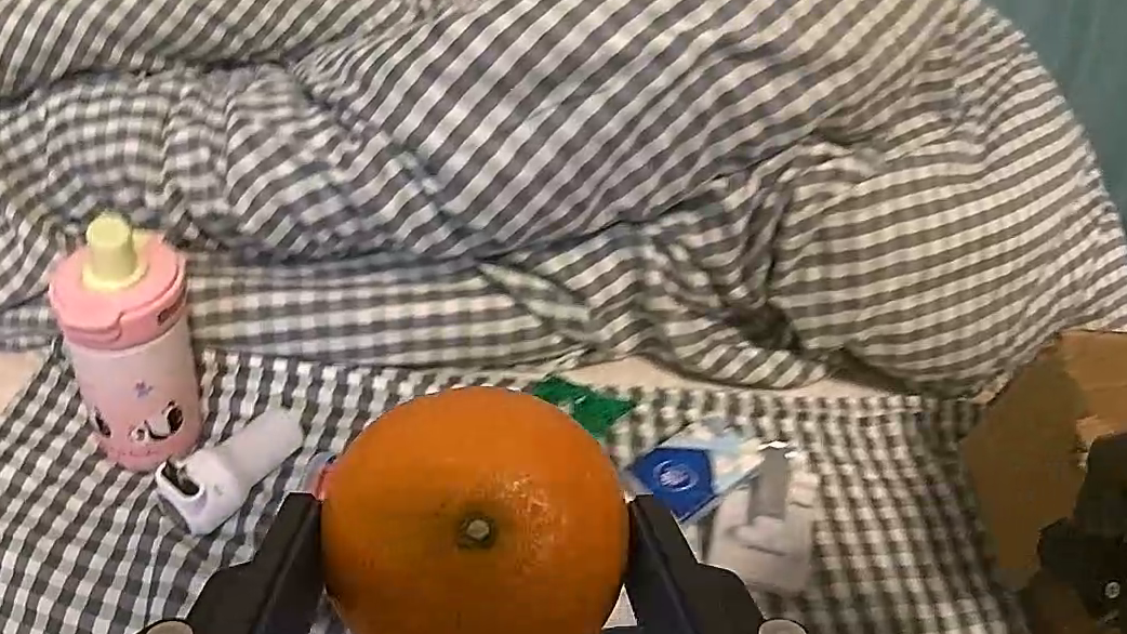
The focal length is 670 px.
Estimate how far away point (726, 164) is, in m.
0.414
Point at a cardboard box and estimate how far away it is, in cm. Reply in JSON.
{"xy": [1023, 494], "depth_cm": 28.9}
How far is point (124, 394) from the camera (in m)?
0.355
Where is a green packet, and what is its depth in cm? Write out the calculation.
Position in the image: (602, 407)
Edges: (526, 390), (617, 420)
Size in pixels = √((617 - 526)² + (420 - 390)²) = 96 px
Real size ≈ 6.6 cm
Depth = focal length · real size / size in pixels = 670 · 6.6 / 96 = 46.1 cm
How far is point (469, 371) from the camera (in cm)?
47.9
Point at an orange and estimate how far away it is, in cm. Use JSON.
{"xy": [476, 524], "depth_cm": 9.7}
